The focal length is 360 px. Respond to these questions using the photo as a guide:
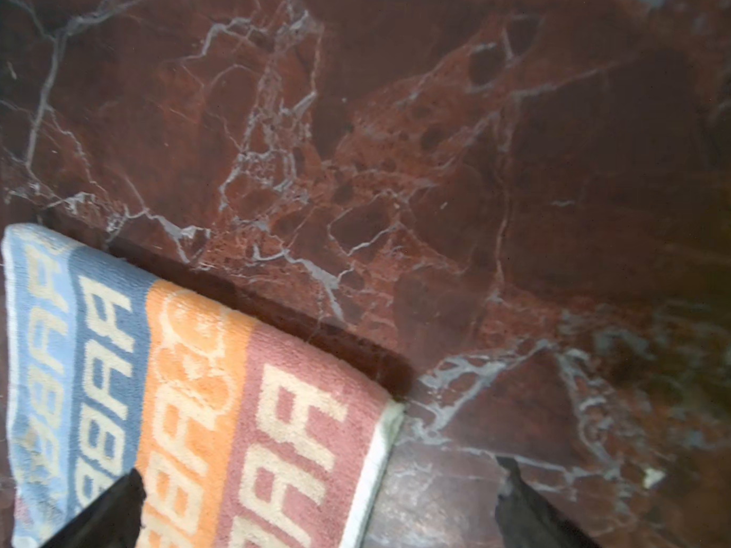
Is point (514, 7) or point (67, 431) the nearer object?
point (514, 7)

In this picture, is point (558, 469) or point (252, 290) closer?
point (558, 469)

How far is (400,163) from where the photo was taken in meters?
0.138

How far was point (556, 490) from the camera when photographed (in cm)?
13.2

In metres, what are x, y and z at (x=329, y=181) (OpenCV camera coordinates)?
(-0.016, -0.035, 0.147)

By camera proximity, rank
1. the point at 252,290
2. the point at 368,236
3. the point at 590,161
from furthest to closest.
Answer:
the point at 252,290
the point at 368,236
the point at 590,161

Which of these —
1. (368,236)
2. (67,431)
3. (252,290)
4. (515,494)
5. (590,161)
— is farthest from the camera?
(67,431)

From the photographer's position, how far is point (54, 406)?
216mm

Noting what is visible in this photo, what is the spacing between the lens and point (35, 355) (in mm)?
215

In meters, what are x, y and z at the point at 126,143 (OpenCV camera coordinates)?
(-0.131, -0.067, 0.181)

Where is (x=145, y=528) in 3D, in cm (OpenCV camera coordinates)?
(-13.5, 14.6, 19.7)

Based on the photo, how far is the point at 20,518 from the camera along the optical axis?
9.47 inches

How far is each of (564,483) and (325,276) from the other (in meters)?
0.110

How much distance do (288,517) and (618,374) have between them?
0.143m

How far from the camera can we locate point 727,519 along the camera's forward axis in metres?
0.119

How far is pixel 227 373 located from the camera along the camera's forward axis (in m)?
0.164

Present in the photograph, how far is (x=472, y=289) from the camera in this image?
135 mm

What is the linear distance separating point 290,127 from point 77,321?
0.174 m

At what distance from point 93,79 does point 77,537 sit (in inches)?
8.54

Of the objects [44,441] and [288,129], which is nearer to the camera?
[288,129]

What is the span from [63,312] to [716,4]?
12.08 inches

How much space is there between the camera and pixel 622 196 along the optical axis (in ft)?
0.393

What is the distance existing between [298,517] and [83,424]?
6.35 inches
